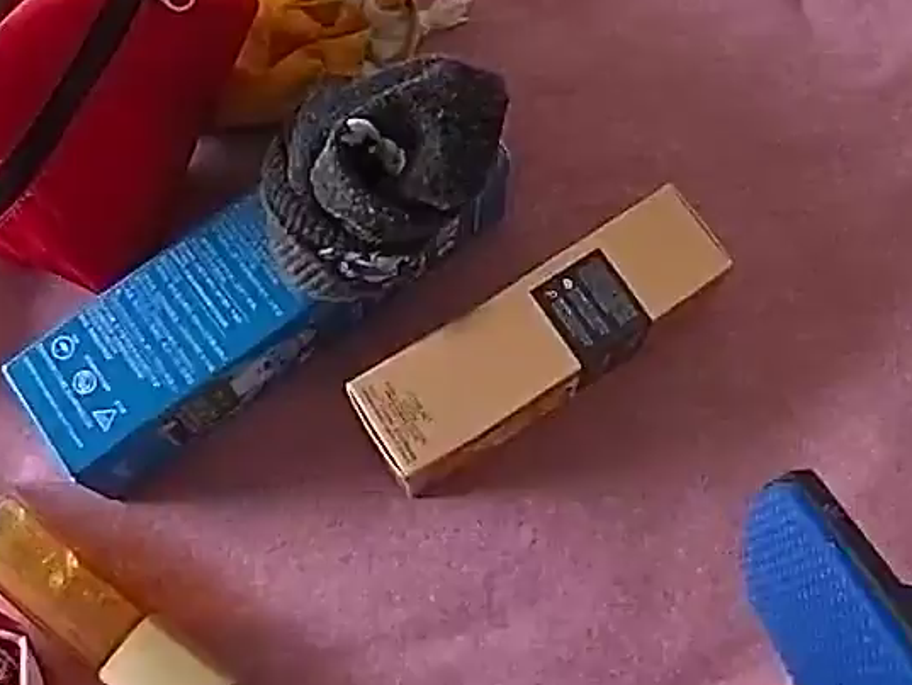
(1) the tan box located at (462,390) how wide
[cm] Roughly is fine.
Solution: Maybe 4 centimetres.
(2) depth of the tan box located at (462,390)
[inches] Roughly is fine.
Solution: The camera is 12 inches from the tan box located at (462,390).
